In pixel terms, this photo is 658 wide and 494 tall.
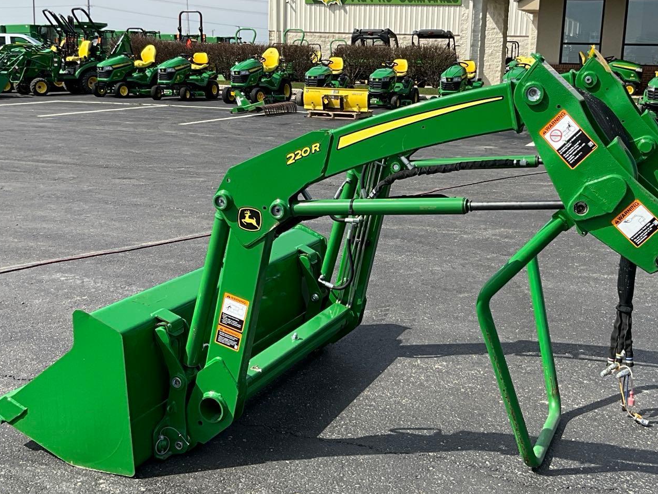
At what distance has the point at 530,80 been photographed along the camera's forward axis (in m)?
2.75

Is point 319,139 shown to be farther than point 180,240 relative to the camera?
No

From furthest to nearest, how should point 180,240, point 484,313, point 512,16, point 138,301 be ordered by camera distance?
point 512,16 > point 180,240 > point 138,301 > point 484,313

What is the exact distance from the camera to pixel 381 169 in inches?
159

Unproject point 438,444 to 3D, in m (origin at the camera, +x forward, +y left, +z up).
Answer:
(3.71, -0.50, -0.91)

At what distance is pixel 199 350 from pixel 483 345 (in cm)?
206

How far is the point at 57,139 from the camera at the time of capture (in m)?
15.2

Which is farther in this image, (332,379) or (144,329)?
(332,379)

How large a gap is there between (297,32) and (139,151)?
20710 millimetres

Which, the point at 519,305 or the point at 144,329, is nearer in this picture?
the point at 144,329

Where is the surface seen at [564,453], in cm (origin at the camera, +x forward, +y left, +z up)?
(361, -107, -93)

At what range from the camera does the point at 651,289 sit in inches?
237

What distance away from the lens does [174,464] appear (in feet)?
11.7

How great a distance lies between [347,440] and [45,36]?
1681 inches

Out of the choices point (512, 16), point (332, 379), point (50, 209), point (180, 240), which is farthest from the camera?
point (512, 16)

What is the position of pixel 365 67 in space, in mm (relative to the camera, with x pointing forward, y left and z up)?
(27742, -1263, 6156)

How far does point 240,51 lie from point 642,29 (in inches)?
576

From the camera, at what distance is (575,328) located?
5.20 metres

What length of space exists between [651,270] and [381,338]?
261cm

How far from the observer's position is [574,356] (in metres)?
4.73

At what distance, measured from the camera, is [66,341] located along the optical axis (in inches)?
196

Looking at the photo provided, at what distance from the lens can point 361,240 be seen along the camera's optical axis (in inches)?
176

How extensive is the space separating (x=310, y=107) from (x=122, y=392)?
18.2 metres
